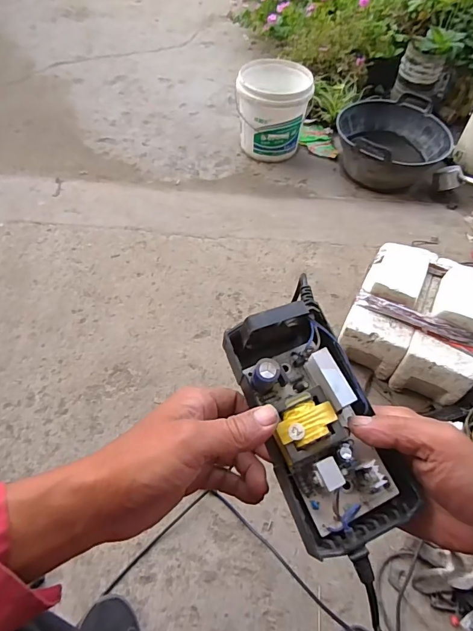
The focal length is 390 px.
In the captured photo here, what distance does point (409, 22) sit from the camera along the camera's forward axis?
4.898 feet

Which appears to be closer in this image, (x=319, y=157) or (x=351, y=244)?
(x=351, y=244)

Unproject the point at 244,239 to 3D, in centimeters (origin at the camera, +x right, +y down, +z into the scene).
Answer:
(2.2, -21.5, 109.9)

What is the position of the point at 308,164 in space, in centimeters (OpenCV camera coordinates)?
(25.5, -53.5, 138.9)

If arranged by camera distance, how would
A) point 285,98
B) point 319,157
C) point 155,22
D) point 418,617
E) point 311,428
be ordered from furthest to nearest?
point 155,22
point 319,157
point 285,98
point 418,617
point 311,428

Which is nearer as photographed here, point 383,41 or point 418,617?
point 418,617

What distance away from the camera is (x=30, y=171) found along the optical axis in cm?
127.8

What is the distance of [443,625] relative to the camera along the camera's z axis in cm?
58.4

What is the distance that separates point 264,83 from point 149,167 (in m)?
0.473

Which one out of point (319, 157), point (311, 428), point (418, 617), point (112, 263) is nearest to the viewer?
point (311, 428)

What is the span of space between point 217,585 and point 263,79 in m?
1.393

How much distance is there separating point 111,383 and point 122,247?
0.400 metres

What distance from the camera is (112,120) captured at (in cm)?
148.1

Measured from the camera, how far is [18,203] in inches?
44.03

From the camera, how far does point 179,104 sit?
1.560 m

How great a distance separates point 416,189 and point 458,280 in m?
0.634

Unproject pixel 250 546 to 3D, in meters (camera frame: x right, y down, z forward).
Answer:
(0.024, 0.378, 0.634)

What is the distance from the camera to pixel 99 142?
1.407m

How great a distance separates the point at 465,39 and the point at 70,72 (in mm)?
1573

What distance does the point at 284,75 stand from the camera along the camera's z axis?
4.232 ft

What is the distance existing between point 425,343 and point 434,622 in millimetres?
444

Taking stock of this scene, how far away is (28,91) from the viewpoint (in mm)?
1597

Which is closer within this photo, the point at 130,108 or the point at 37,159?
the point at 37,159
